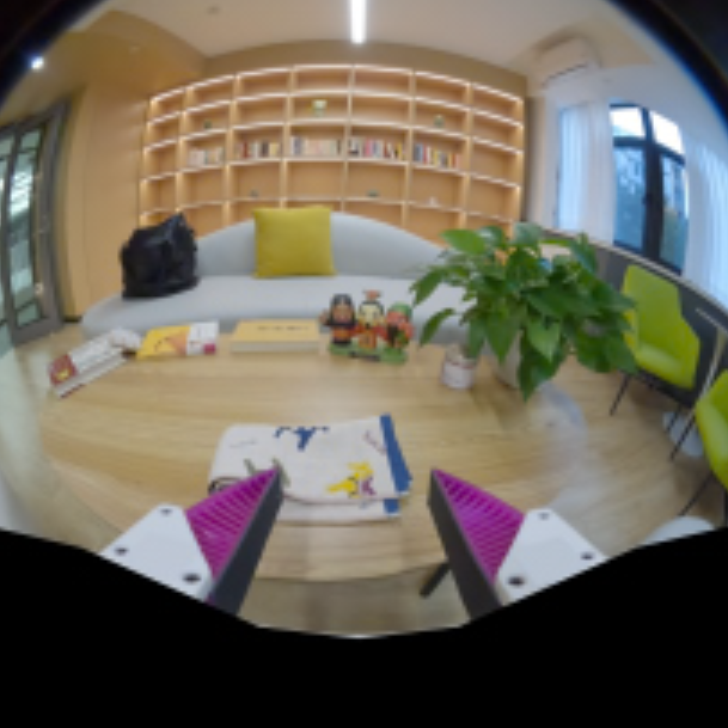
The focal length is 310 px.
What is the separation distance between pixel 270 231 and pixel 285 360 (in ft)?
3.37

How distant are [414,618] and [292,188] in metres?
3.16

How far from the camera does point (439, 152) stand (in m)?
2.48

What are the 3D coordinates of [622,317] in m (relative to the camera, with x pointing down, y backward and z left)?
(-0.074, -0.388, -0.439)

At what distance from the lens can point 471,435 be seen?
0.49m

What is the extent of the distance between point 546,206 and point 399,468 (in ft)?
10.23

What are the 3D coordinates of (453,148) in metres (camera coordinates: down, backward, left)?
(-2.124, -2.479, -0.904)

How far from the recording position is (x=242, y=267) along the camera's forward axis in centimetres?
147.3

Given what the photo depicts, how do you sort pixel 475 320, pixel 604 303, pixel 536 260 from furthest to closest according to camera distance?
pixel 475 320, pixel 536 260, pixel 604 303

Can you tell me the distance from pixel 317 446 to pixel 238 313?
0.79m

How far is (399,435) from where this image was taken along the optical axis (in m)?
0.48

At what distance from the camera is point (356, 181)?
2.61 m

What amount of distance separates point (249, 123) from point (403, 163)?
1.50 metres

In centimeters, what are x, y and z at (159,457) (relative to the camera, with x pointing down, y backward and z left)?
(14.0, -37.3, 29.8)

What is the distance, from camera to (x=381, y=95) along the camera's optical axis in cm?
197.2

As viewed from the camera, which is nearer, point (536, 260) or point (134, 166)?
point (536, 260)

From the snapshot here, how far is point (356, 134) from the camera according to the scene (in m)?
2.36

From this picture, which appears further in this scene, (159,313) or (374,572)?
(159,313)

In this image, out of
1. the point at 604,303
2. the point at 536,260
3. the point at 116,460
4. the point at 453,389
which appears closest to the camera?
the point at 116,460

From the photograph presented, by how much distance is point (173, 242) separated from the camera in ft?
3.53

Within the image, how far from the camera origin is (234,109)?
1.94m

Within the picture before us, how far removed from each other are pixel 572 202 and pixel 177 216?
319.0cm

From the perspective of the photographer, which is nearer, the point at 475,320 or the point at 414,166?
the point at 475,320
